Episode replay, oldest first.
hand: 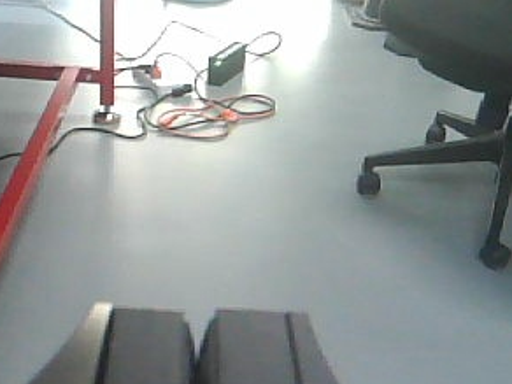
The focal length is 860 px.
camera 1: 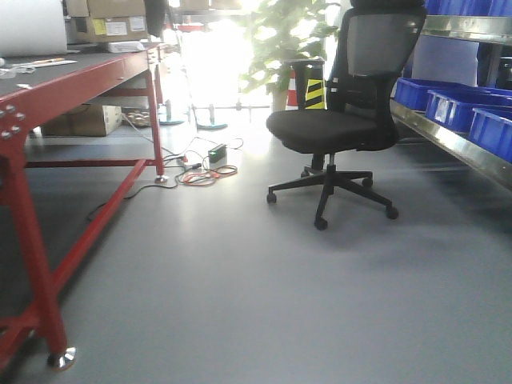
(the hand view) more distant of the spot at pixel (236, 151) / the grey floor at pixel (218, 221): The spot at pixel (236, 151)
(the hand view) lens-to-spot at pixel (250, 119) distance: 8 feet
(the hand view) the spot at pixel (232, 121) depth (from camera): 8 feet
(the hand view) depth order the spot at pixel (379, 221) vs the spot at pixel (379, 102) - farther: The spot at pixel (379, 102)
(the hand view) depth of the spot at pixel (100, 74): 8 feet
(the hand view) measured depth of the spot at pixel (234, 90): 9 feet
